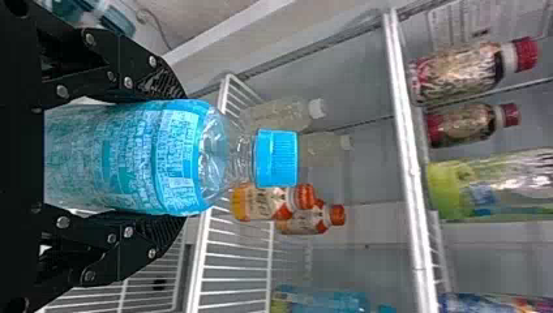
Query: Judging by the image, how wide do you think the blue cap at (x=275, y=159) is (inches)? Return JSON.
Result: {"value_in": 0.9}
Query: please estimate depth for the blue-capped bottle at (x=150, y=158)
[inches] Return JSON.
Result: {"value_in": 5.2}
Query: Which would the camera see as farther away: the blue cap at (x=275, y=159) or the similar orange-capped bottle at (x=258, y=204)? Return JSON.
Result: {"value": "similar orange-capped bottle"}
